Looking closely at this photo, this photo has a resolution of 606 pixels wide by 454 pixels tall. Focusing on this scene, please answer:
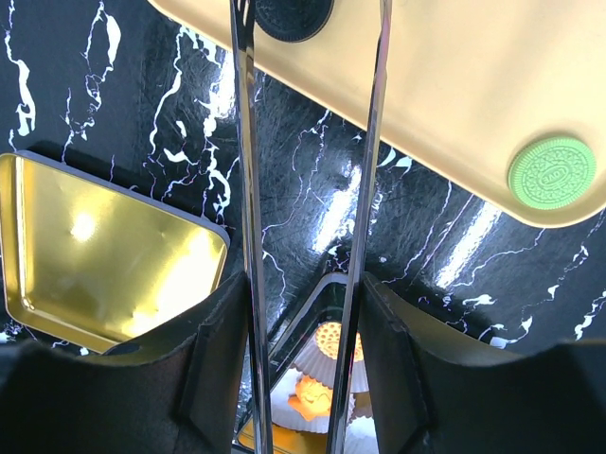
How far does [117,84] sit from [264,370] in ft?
0.697

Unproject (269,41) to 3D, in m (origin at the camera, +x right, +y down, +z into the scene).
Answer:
(-0.021, -0.108, 0.209)

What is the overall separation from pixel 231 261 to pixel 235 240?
2.0 centimetres

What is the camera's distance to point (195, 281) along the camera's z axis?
0.990 ft

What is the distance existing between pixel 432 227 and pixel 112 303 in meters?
0.277

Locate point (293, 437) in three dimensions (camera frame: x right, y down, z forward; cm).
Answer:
(-1.3, 19.4, 34.7)

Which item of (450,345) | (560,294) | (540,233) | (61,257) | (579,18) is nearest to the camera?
(450,345)

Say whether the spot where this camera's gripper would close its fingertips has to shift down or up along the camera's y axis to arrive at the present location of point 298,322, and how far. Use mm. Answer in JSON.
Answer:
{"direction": "down", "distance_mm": 52}

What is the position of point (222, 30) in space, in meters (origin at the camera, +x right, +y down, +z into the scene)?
(-0.047, -0.113, 0.208)

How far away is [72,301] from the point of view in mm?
333

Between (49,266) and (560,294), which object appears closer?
(560,294)

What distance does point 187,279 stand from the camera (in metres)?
0.302

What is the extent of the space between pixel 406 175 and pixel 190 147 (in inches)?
5.68

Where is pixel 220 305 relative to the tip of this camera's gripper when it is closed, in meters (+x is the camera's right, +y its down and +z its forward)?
(-0.023, 0.002, -0.044)

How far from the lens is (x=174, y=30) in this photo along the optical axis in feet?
0.710

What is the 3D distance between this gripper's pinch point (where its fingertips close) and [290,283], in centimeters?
14.6

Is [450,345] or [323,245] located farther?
[323,245]

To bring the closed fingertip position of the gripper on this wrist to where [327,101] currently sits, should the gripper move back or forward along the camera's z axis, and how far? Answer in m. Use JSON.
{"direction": "forward", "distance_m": 0.063}

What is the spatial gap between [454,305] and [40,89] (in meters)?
0.329

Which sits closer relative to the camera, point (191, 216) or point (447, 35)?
point (447, 35)

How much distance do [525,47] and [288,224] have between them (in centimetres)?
17.5

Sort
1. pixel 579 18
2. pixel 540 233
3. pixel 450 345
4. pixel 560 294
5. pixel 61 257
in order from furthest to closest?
pixel 61 257
pixel 560 294
pixel 540 233
pixel 579 18
pixel 450 345

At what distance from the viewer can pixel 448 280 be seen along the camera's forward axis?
272mm

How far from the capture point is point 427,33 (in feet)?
0.648

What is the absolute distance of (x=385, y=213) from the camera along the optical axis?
0.253 meters

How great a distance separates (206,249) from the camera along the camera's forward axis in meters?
0.284

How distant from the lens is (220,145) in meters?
0.246
